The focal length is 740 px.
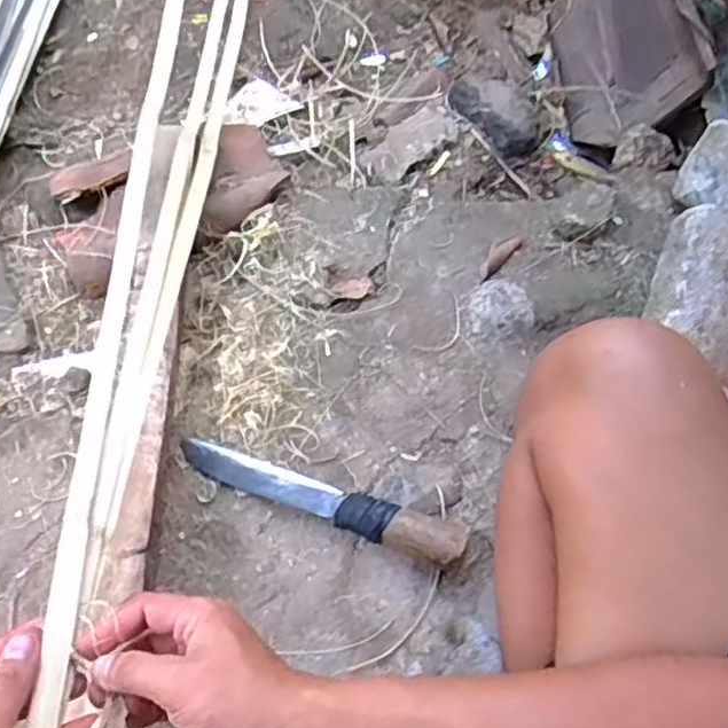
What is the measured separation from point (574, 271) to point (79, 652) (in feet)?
2.126

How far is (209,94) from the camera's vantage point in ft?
2.939

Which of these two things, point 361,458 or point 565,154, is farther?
point 565,154

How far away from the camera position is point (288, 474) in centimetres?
76.0

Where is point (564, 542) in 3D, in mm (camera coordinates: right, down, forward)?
(124, 110, 452)

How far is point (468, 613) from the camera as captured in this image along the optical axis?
2.302 feet

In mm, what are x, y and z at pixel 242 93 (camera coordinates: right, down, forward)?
(-175, -392, 1082)

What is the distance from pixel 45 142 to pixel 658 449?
0.951 m

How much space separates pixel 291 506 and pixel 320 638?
12.8cm

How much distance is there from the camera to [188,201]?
0.760 m

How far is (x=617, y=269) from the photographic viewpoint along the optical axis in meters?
0.856

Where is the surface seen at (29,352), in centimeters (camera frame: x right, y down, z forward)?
(-39.5, -1.3, 88.7)

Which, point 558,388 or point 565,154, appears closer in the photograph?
point 558,388

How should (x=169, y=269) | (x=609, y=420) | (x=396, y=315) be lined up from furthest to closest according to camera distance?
(x=396, y=315)
(x=169, y=269)
(x=609, y=420)

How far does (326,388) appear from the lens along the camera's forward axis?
0.813 metres

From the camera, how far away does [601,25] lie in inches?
41.17

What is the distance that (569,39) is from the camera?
1.076m

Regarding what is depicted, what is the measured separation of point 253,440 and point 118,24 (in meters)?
0.751

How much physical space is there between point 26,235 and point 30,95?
0.256 m

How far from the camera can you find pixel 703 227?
2.456 ft

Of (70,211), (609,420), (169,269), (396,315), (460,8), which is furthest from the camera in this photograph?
(460,8)

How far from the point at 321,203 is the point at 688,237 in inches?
17.35

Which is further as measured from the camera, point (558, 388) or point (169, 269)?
point (169, 269)
